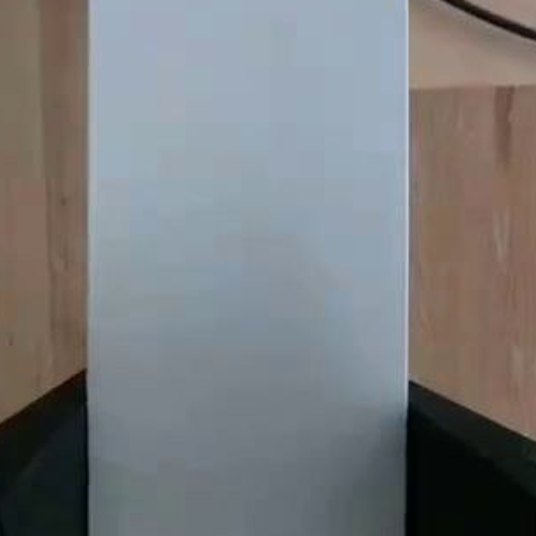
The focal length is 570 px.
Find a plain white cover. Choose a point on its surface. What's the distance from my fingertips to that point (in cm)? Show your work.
Where the fingertips would meet: pixel (241, 396), depth ~ 10.9 cm
Plain white cover: pixel (248, 158), depth ~ 8.8 cm
Forward = object depth - fingertip depth = 8.8 - 10.9 = -2.1 cm
Right of the fingertips ~ -0.1 cm
Down from the fingertips ~ -4.1 cm
Distance = sqrt(forward**2 + right**2 + down**2) = sqrt((-2.1)**2 + (-0.1)**2 + (-4.1)**2) = 4.6 cm
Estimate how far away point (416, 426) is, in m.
0.085
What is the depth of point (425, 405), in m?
0.087
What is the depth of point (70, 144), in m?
0.144
